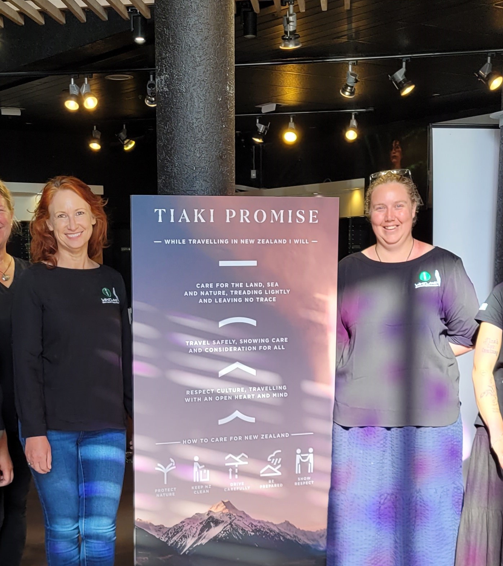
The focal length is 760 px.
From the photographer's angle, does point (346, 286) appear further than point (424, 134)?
No

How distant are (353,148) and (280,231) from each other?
7895 mm

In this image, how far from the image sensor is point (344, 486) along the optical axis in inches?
112

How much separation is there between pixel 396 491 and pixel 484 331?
0.68 metres

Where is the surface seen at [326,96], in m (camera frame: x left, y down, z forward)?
(-0.80, -1.98, 8.39)

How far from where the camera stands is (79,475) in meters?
2.59

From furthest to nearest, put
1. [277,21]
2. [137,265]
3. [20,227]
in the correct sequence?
[20,227]
[277,21]
[137,265]

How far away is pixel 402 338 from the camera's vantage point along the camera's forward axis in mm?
2749

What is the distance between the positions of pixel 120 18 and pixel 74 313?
10.7 ft

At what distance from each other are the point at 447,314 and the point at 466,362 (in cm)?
96

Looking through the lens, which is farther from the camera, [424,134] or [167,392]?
[424,134]

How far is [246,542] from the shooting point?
2.71m

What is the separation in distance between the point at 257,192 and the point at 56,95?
398cm

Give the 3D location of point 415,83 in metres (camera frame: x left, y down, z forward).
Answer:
(-1.63, -1.97, 7.80)

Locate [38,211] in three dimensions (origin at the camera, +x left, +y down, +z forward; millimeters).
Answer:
(724, -241, 2611)

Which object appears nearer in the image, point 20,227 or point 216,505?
point 216,505

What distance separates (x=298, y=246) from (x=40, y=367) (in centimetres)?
98

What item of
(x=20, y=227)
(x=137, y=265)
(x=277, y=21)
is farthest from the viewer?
(x=20, y=227)

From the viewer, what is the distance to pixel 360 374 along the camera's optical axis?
9.11 feet

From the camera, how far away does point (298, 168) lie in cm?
1100

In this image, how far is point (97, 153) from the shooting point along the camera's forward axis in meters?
10.8

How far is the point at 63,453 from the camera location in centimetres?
255

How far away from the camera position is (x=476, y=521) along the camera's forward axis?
2.67 m
